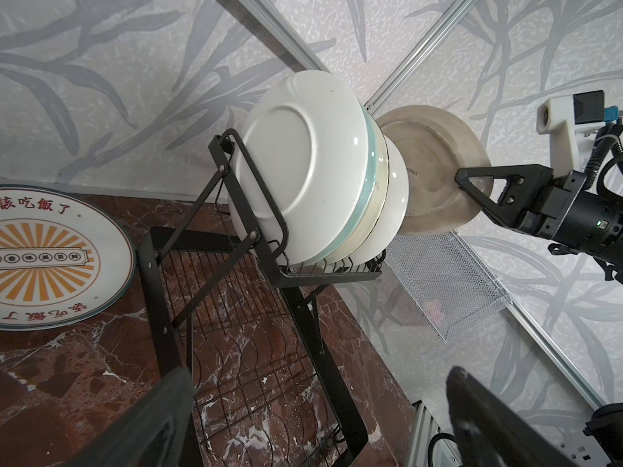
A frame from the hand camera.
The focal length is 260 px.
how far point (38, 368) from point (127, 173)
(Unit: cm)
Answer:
My estimate is 33.3cm.
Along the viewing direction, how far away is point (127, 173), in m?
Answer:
The depth is 0.511m.
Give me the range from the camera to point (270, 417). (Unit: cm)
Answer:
Approximately 42.7cm.
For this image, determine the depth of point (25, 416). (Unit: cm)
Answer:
Depth: 26.3cm.
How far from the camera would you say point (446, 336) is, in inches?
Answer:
Its depth is about 25.9in.
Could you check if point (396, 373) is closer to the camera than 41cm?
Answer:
no
